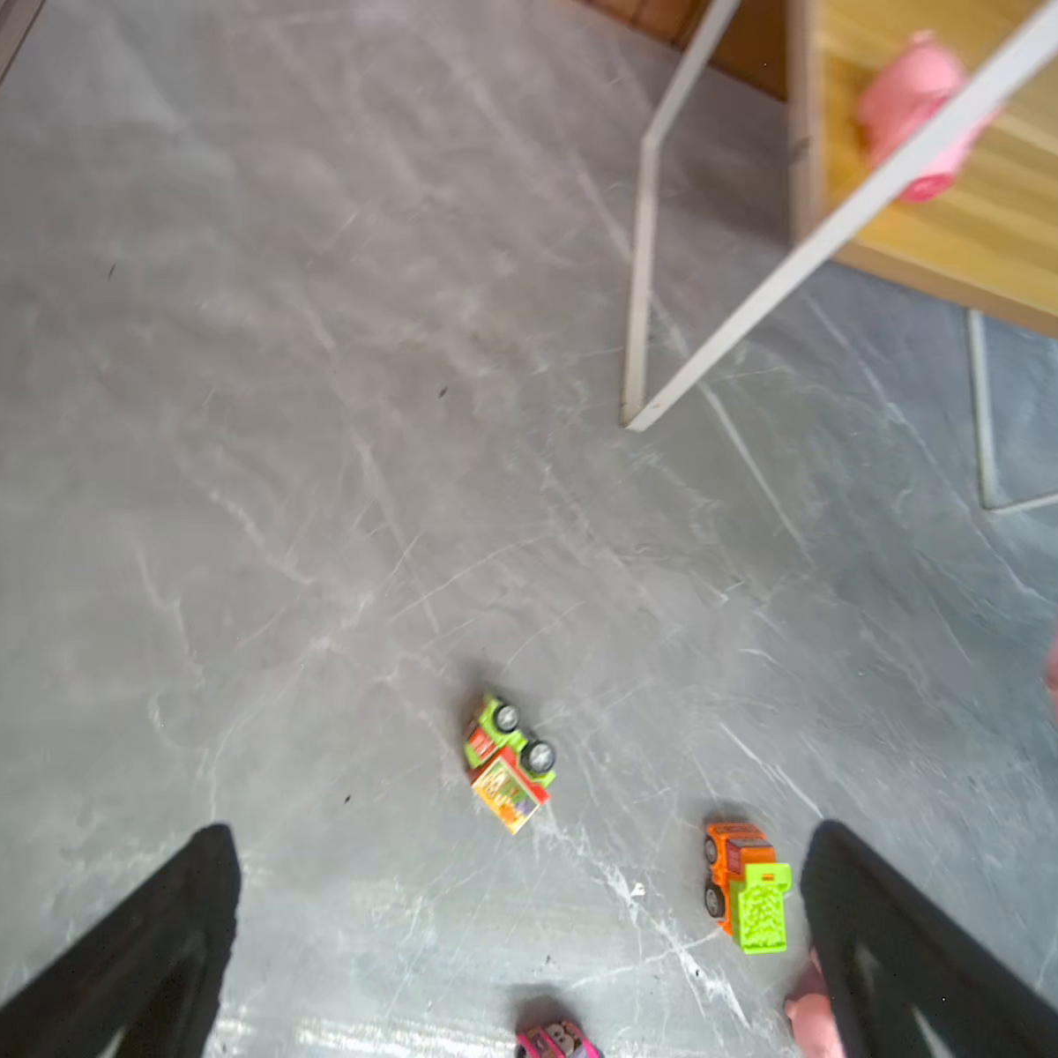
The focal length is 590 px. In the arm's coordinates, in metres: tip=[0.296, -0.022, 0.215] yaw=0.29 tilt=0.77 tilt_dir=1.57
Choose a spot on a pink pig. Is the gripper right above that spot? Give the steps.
Pink pig: pixel (914, 85)
Spot straight below the gripper: (403, 750)
Offset right in the picture ≈ 0.140 m
Offset up in the picture ≈ 0.207 m
Picture right, in the arm's axes = (cos(yaw), sin(yaw)) = (cos(0.29), sin(0.29)) = (0.958, 0.286)
Picture up, in the arm's axes = (-sin(yaw), cos(yaw)) = (-0.286, 0.958)
Move = offset right × picture right + offset up × picture up = 0.140 × (0.958, 0.286) + 0.207 × (-0.286, 0.958) = (0.075, 0.238) m
New position = tip + move = (0.296, -0.022) + (0.075, 0.238) = (0.371, 0.216) m
Distance to move = √(0.075² + 0.238²) = 0.250 m
Lined up (within 0.02 m)? 0.250 ≥ 0.02, so no
